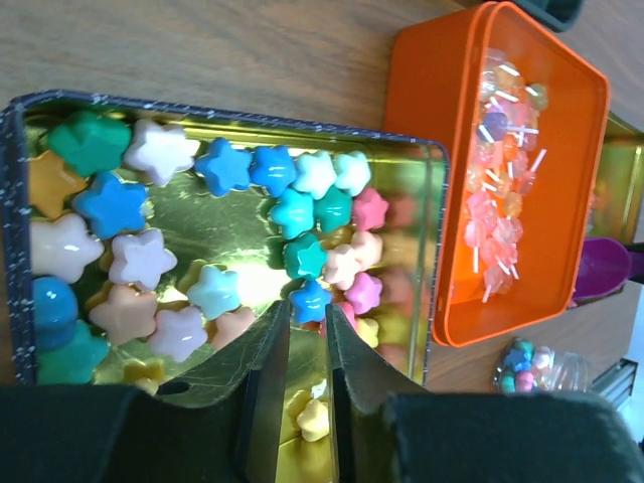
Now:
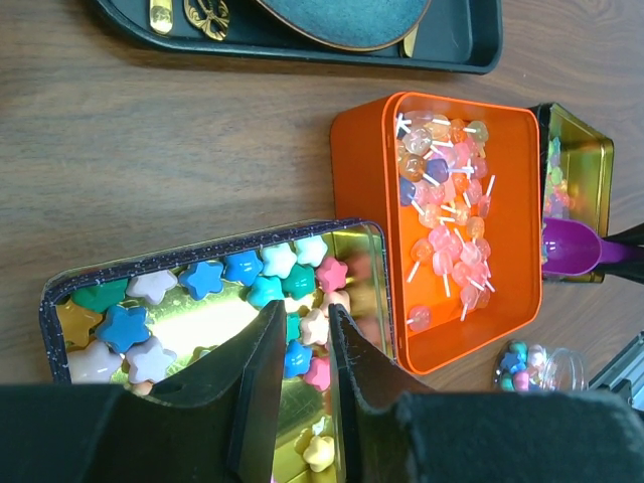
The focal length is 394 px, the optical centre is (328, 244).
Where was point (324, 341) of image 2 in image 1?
[348, 285]
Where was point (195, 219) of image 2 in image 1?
[223, 97]
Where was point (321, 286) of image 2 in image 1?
[355, 222]
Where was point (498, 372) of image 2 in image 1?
[499, 369]
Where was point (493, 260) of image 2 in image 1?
[522, 245]
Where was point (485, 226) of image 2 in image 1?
[523, 205]
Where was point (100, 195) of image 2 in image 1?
[105, 22]
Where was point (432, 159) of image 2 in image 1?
[490, 112]
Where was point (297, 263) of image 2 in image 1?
[335, 185]
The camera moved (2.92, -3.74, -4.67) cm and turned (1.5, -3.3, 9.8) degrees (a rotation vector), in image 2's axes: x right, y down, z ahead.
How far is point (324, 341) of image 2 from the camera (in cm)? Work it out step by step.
Same point in image 1: (348, 285)
Lens distortion: small
With the camera's turn undone = (348, 285) rotated by (-1.5, 3.3, -9.8) degrees = (378, 290)
Parallax in x = 378 − 324 = 54 px
Pixels from centre = 378 − 328 = 50 px
Depth = (focal length × move right − pixels from centre × move ahead) ÷ parallax = (394 × 2.92 − 50 × (-4.67)) ÷ 54 = (1150.48 − (-233.5)) ÷ 54 = 1383.98 ÷ 54 = 25.6 cm
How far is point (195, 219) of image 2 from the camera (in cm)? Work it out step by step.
Same point in image 1: (223, 97)
Lens distortion: small
With the camera's turn undone = (223, 97) rotated by (-1.5, 3.3, -9.8) degrees = (226, 128)
Parallax in y = 128 − 219 = -91 px
Pixels from centre = 128 − 244 = -116 px
Depth = (focal length × move down − pixels from centre × move ahead) ÷ parallax = (394 × (-3.74) − (-116) × (-4.67)) ÷ (-91) = (-1473.56 − 541.72) ÷ (-91) = -2015.28 ÷ (-91) = 22.1 cm
